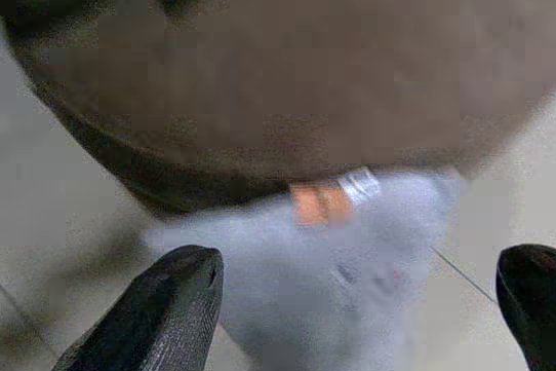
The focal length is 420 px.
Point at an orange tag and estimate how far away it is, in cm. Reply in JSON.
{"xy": [322, 203], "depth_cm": 37.9}
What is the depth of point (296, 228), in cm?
36.9
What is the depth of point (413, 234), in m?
0.39
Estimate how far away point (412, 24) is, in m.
0.41
